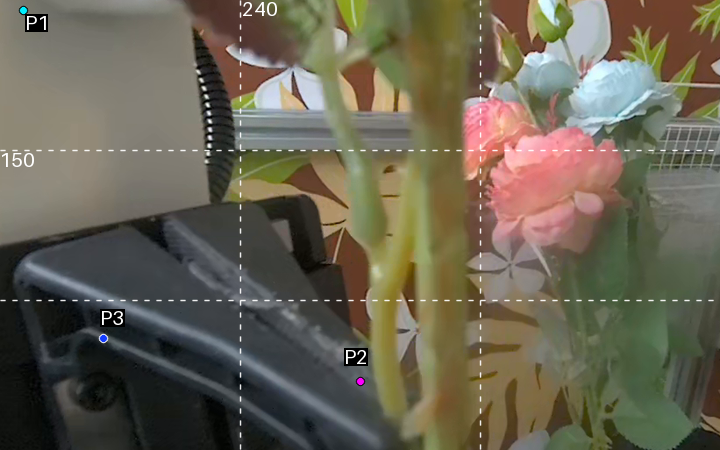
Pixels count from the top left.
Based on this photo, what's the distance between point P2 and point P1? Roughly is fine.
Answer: 91 mm
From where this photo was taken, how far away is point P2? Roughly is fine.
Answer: 85 mm
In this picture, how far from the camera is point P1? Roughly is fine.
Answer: 122 mm
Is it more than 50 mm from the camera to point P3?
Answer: Yes
